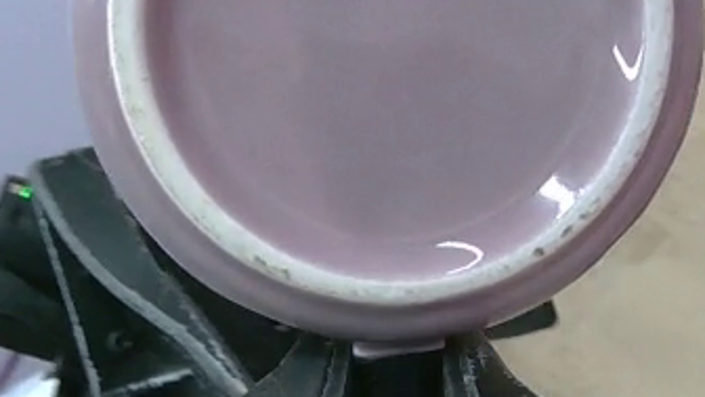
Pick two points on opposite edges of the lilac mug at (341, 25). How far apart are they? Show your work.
Real size ~ 7.5 cm
Opposite edges: (74, 25), (701, 25)
Size in pixels = 701 - 74 = 627 px
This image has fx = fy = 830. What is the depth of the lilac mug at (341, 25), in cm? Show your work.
Depth = focal length * real size / size in pixels = 830 * 7.5 / 627 = 9.9 cm
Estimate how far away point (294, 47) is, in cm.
9.8
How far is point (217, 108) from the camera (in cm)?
9.9
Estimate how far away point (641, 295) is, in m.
0.634
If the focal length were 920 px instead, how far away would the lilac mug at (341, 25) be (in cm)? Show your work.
Depth = focal length * real size / size in pixels = 920 * 7.5 / 627 = 11.0 cm
